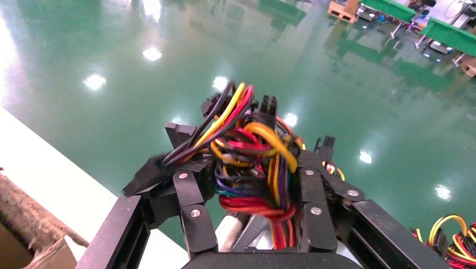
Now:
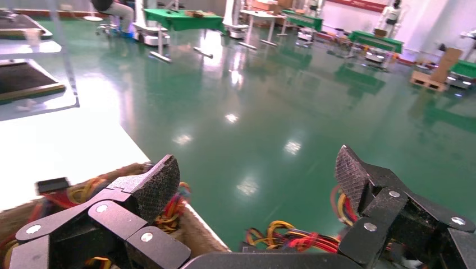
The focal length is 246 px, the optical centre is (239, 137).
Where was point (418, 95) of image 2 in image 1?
[333, 27]
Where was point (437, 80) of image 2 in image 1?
[349, 11]
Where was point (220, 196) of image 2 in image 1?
[136, 144]
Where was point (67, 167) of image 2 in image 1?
out of view
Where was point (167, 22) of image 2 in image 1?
out of view
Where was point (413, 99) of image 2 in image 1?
[329, 31]
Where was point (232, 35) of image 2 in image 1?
out of view
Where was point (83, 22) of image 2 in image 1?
out of view
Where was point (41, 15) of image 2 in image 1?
out of view
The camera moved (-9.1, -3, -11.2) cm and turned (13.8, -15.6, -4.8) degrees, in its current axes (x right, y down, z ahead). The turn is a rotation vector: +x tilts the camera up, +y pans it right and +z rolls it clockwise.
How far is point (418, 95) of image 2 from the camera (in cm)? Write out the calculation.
Match in image 1: (333, 27)
Lens distortion: small
Corrected for the turn = (333, 27) rotated by (-13.8, 15.6, 4.8) degrees = (417, 93)
Parallax in y = 93 - 95 = -2 px, too small to triangulate
Estimated depth ≈ 366.1 cm
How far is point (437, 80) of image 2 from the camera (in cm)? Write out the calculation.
Match in image 1: (349, 11)
Lens distortion: small
Corrected for the turn = (349, 11) rotated by (-13.8, 15.6, 4.8) degrees = (437, 77)
Parallax in y = 77 - 80 = -3 px, too small to triangulate
Estimated depth ≈ 439.1 cm
